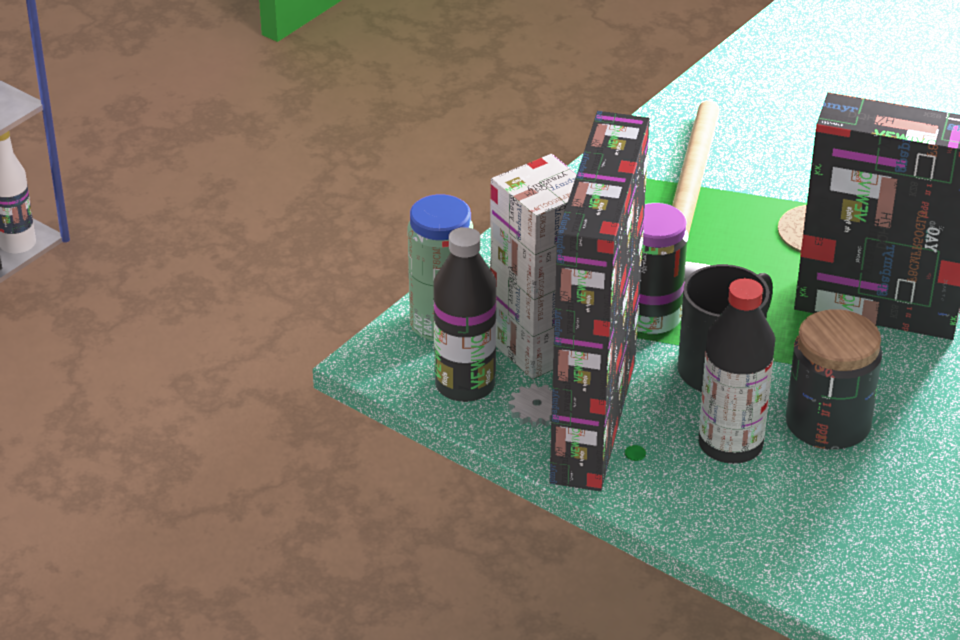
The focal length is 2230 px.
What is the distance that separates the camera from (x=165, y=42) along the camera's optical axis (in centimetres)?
419.0

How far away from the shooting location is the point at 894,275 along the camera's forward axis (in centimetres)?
224.1

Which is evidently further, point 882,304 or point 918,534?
point 882,304

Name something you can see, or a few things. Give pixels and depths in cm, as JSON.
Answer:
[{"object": "gear", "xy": [528, 402], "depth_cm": 218.4}, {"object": "box", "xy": [597, 298], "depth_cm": 195.2}]

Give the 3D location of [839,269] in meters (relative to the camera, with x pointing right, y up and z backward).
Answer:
(0.364, 0.051, -2.257)

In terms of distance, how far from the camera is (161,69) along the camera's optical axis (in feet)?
13.513

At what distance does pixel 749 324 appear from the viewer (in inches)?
80.22

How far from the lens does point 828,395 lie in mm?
2094

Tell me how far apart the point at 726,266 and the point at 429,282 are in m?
0.294

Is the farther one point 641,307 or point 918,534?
point 641,307

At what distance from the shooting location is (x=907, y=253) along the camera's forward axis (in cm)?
222.0

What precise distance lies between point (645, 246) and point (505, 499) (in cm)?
109.6

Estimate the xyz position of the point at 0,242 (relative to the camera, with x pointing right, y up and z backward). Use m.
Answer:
(-0.791, 0.128, -3.675)

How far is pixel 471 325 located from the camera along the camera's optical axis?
84.05 inches

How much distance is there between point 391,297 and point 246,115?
0.588m

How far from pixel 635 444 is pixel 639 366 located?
0.116 meters

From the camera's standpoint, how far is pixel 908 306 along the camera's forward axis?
88.96 inches

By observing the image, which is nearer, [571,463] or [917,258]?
[571,463]
